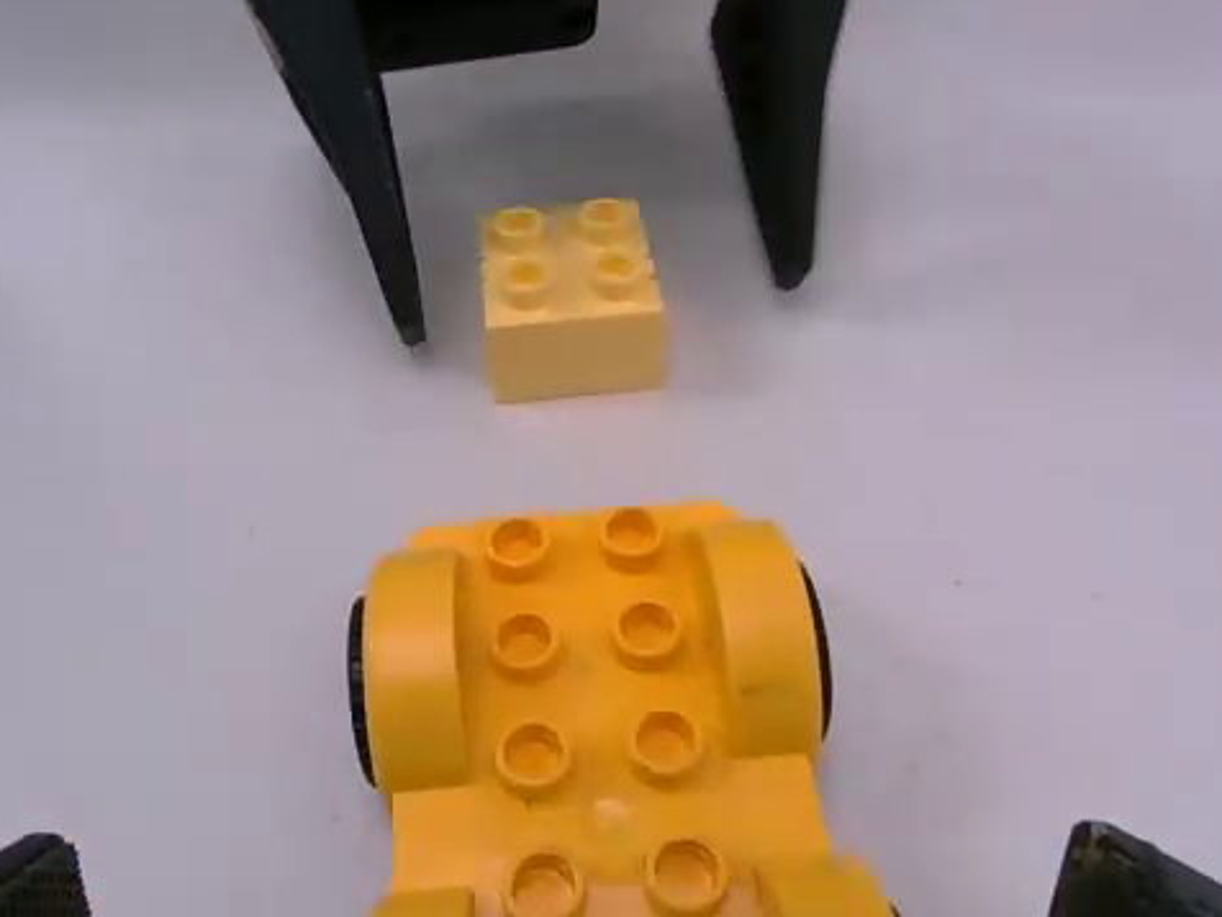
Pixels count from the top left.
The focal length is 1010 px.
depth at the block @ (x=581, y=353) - 18.4 centimeters
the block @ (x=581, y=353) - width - 3.2 centimeters
